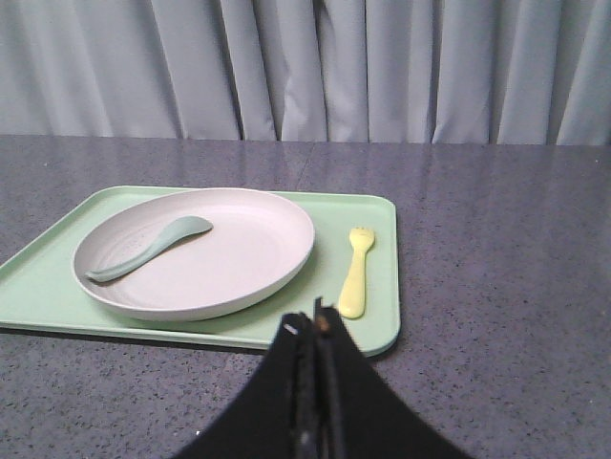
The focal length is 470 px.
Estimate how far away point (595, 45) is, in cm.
65.3
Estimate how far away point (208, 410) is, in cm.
31.3
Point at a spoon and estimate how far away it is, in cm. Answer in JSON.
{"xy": [189, 225], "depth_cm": 50.3}
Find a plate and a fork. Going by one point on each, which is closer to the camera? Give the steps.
Plate: pixel (215, 274), depth: about 44.6 cm
Fork: pixel (350, 305), depth: about 39.3 cm
Comparison: 39.3 < 44.6
Closer to the camera: fork
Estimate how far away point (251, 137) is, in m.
0.828
